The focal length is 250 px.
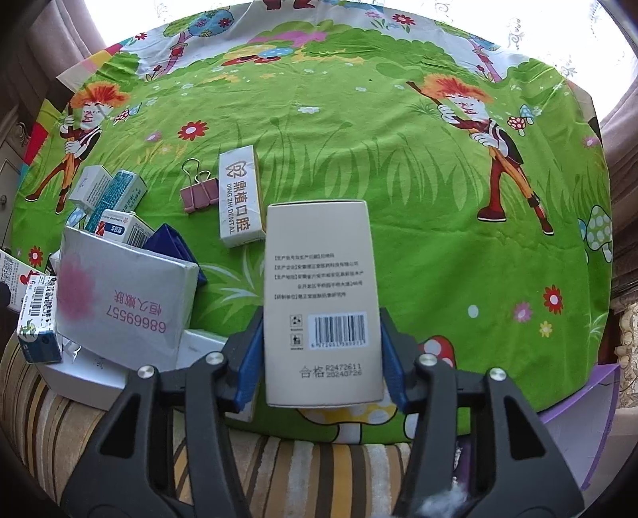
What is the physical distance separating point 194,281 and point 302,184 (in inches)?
4.34

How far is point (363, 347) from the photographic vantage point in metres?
0.095

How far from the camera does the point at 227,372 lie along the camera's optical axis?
0.236 ft

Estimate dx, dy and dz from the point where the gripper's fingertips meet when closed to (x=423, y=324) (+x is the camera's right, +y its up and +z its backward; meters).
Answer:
(0.065, -0.014, -0.018)

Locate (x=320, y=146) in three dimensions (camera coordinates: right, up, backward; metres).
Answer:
(-0.002, 0.088, -0.200)

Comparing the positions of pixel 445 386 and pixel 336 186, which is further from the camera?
pixel 336 186

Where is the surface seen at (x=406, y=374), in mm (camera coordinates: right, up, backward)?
(28, -43, -71)

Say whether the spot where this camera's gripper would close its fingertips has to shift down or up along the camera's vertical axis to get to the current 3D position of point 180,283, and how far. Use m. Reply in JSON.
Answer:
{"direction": "up", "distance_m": 0.019}

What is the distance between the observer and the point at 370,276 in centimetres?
10.7

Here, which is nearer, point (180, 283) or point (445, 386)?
point (445, 386)

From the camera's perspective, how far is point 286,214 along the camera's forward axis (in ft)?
0.389

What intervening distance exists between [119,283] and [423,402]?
0.141m

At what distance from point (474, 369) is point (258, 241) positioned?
18.1cm

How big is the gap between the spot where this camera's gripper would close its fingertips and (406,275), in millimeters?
65

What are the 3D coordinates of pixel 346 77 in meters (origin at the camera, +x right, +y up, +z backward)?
(0.029, 0.210, -0.250)

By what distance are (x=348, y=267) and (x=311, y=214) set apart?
0.105ft

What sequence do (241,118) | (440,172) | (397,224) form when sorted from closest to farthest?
(397,224) < (440,172) < (241,118)

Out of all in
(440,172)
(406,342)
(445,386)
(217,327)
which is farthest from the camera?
(440,172)

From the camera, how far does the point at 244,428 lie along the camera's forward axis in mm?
121

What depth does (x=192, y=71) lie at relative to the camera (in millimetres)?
282

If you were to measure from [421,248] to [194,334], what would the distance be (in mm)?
156

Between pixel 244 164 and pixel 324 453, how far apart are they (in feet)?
0.677

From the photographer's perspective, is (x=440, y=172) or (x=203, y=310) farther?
(x=440, y=172)

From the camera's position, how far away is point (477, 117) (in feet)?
0.769

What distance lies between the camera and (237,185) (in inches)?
6.54

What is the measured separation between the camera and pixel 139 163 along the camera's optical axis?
0.202 meters

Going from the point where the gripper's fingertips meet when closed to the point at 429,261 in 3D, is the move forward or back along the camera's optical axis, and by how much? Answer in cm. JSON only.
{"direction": "forward", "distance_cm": 3.4}
